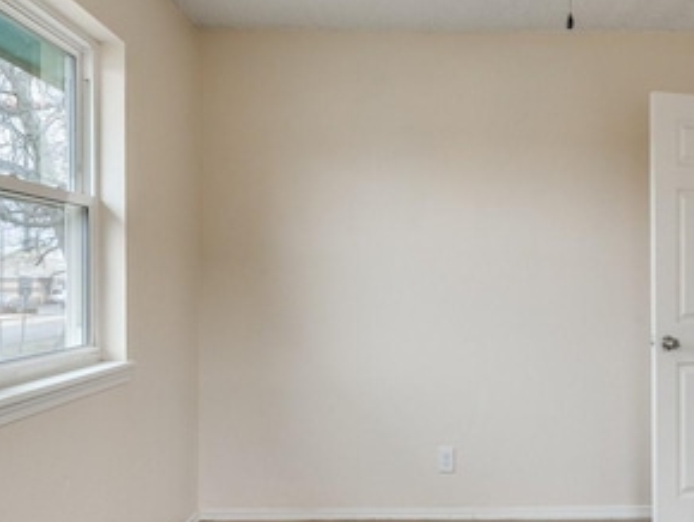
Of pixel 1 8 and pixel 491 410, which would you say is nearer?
pixel 1 8

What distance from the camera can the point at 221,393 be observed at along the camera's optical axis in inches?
129

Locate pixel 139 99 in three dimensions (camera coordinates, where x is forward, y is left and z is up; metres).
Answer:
(2.73, 0.76, 0.62)

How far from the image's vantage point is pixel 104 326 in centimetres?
258

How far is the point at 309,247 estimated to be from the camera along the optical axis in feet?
10.6

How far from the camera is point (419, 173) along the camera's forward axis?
10.3 feet

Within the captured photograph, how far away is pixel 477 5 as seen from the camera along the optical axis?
2815mm

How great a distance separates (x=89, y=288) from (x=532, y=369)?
75.0 inches

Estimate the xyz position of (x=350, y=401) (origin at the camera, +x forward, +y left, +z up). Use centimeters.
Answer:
(317, -5, -68)

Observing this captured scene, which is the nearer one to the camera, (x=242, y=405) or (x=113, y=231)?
(x=113, y=231)

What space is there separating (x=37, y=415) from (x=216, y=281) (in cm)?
138

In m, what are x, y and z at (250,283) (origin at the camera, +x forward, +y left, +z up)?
(3.27, 0.43, -0.12)

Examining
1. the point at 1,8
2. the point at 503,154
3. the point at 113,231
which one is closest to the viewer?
the point at 1,8

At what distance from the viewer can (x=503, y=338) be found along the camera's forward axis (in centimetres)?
305

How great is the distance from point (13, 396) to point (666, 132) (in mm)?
2505

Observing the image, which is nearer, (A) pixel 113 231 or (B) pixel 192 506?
(A) pixel 113 231

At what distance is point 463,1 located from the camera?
2.78 m

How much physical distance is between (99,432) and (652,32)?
2.92m

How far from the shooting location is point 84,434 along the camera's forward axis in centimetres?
224

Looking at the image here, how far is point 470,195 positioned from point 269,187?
97 centimetres

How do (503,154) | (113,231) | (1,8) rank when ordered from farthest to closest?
(503,154) → (113,231) → (1,8)

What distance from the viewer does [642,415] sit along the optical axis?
293 centimetres

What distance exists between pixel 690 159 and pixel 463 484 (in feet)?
6.07
